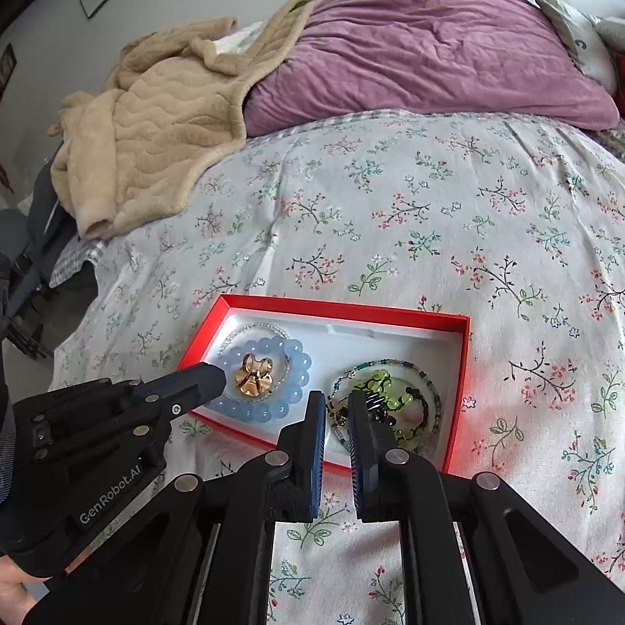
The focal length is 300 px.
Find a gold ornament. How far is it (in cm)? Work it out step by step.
Location: (253, 378)
Edge pixels: (248, 397), (259, 359)
Span in the image = √((259 − 248)² + (397 − 359)²) = 40 px
True span ≈ 2.7 cm
Depth = focal length × true span / span in the image = 300 × 2.7 / 40 = 20.2 cm
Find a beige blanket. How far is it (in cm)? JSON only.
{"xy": [155, 144], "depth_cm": 52.2}
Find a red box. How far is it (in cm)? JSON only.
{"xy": [337, 308], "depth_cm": 19.5}
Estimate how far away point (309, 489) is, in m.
0.071
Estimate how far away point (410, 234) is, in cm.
28.5
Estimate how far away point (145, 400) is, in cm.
10.6
